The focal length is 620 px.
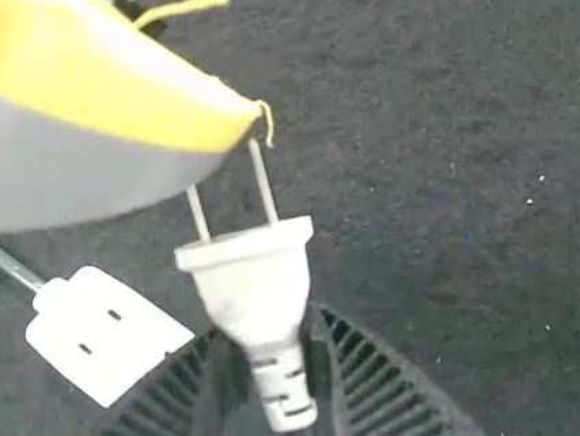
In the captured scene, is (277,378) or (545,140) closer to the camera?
(277,378)

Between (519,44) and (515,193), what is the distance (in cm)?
6.6

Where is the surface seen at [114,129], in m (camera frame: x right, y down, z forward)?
(-0.020, -0.010, 0.071)

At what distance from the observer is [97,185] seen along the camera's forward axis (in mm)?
76

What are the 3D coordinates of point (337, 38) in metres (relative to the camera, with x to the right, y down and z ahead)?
(0.019, -0.069, 0.242)

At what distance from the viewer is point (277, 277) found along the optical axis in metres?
0.116

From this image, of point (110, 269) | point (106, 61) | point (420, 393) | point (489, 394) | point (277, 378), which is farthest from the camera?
point (110, 269)

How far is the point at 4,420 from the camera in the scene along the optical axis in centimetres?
18.5

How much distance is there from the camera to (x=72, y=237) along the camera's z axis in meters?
0.210

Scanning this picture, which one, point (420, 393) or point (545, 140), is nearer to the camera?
point (420, 393)

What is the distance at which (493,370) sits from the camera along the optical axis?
18.6cm

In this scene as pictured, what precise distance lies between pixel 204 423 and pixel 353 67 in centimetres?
17.1

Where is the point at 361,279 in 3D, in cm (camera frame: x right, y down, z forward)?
(2.4, 2.0, 20.0)

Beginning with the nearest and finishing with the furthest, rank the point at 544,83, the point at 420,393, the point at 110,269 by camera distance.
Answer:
1. the point at 420,393
2. the point at 110,269
3. the point at 544,83

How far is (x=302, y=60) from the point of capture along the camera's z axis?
0.238m

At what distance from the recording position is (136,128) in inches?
2.89

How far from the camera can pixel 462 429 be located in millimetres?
90

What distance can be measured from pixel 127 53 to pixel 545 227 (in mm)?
174

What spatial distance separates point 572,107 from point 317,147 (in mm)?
96

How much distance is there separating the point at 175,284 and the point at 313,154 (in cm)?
6.6

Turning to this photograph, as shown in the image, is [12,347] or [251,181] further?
[251,181]

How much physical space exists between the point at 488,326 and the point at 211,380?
11.5cm

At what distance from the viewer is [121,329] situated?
18.8cm
